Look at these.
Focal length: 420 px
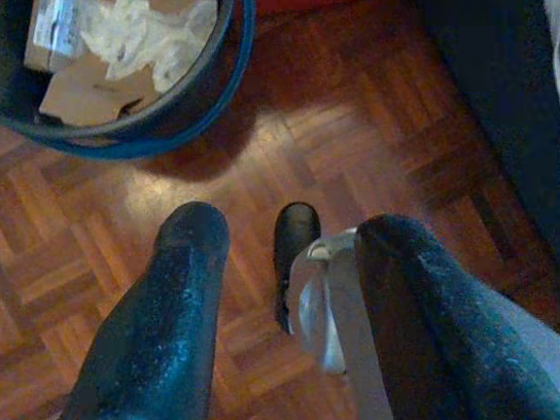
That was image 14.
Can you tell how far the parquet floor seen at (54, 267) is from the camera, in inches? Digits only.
24.7

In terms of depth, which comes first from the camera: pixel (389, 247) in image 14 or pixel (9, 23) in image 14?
pixel (389, 247) in image 14

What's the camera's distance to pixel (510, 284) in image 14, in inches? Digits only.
25.6

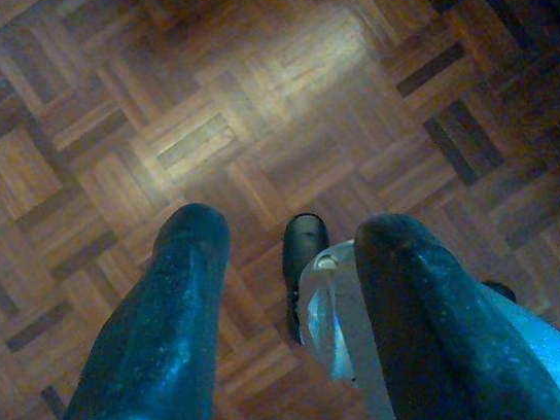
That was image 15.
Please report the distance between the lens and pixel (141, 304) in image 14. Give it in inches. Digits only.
2.4

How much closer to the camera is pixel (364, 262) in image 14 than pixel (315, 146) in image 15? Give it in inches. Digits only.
22.0

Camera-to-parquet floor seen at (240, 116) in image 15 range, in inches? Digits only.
25.8

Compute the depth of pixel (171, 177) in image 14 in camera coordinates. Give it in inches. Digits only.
24.9

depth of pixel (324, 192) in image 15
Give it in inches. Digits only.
26.1

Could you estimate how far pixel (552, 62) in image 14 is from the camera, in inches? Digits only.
17.0

